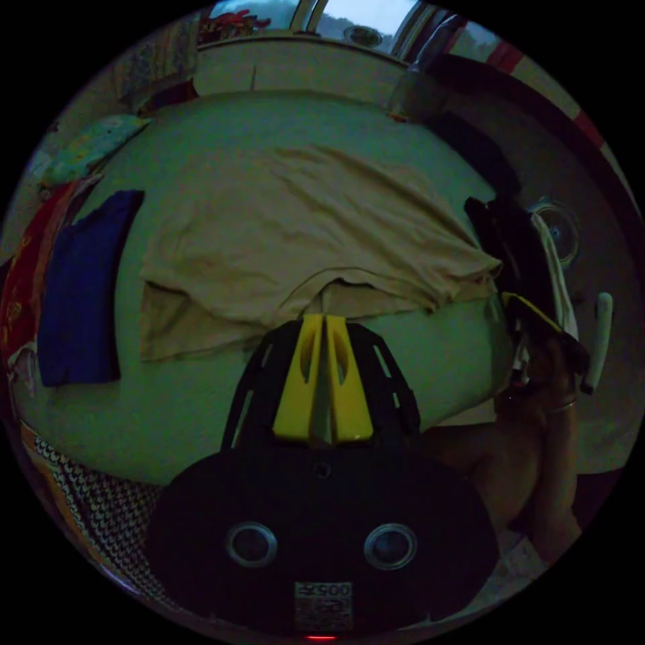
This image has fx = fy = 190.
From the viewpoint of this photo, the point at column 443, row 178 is 66.3 cm away.
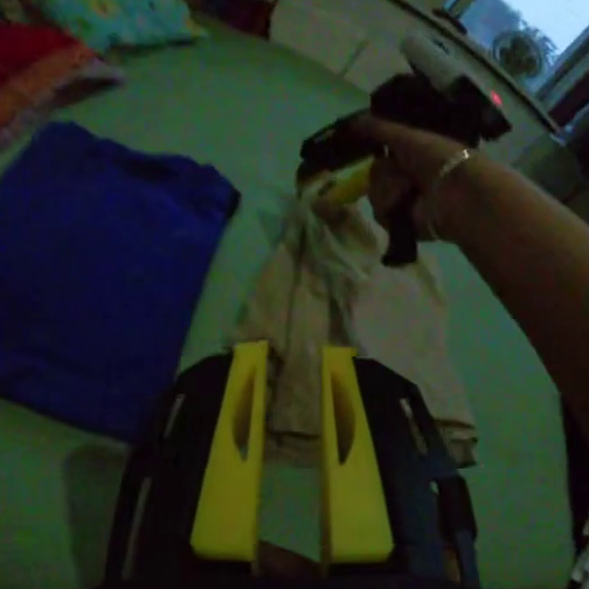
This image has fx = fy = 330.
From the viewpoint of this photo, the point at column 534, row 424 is 68.9 cm away.
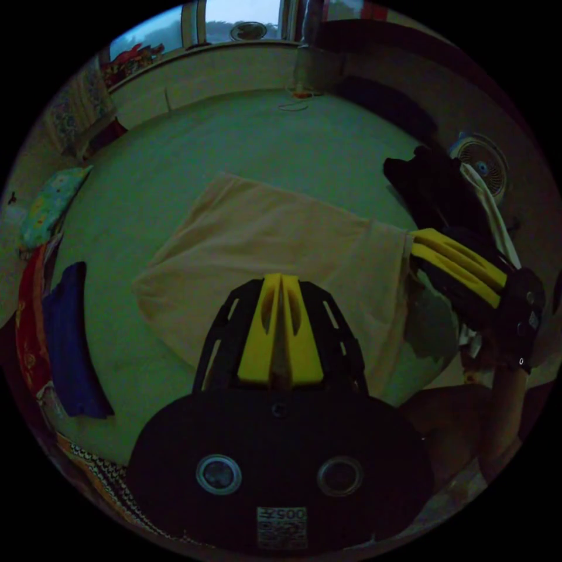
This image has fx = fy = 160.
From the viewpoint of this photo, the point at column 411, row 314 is 33.1 cm away.
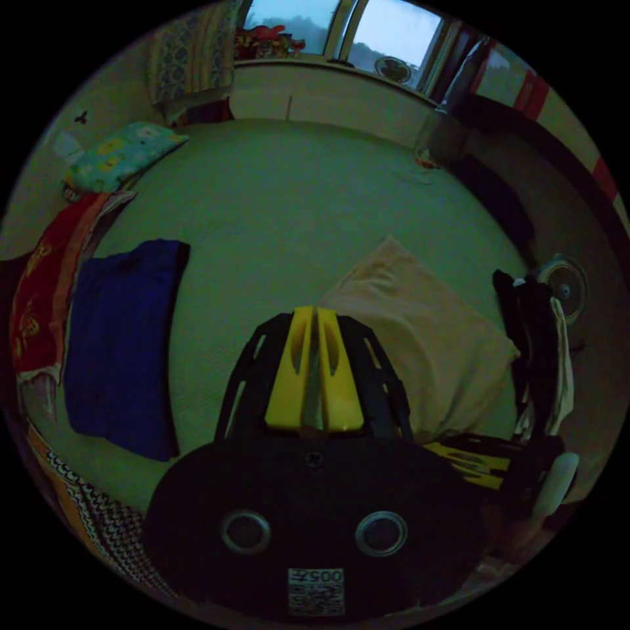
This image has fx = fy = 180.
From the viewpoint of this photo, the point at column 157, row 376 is 27.0 cm away.
